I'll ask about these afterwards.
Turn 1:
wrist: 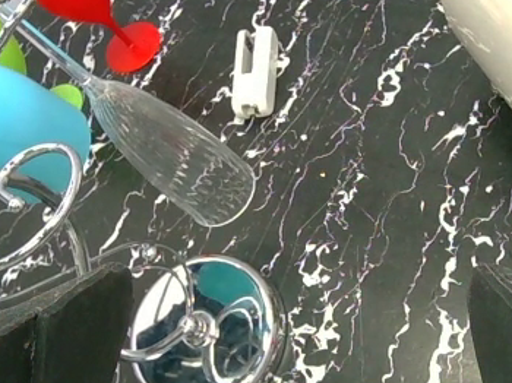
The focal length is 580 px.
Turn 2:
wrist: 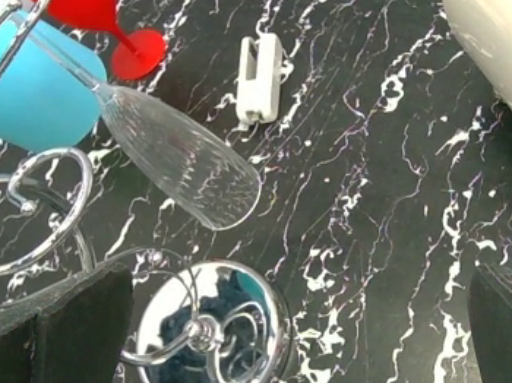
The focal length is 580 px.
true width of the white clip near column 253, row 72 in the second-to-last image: 0.045 metres.
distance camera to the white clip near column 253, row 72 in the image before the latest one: 0.590 metres.
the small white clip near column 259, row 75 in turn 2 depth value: 0.596 metres.
